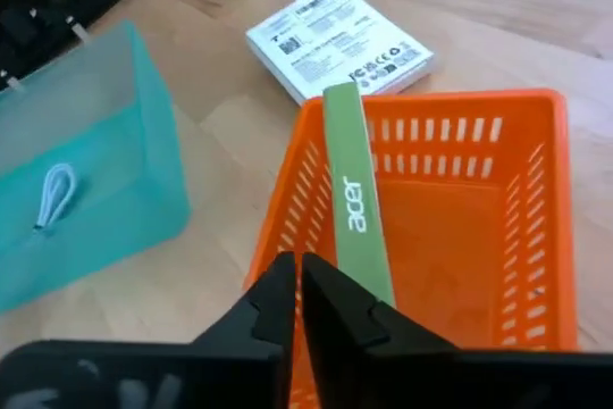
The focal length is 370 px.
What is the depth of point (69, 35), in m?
0.48
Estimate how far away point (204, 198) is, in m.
0.27
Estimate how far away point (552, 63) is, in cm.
22.0
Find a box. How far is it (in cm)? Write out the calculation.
Position in the image: (326, 43)
Edge pixels: (259, 56), (415, 39)
Size in the image = √((415 - 259)² + (56 - 39)²) = 157 px
True size ≈ 11.0 cm
Depth = focal length × true size / size in the image = 370 × 11.0 / 157 = 25.9 cm
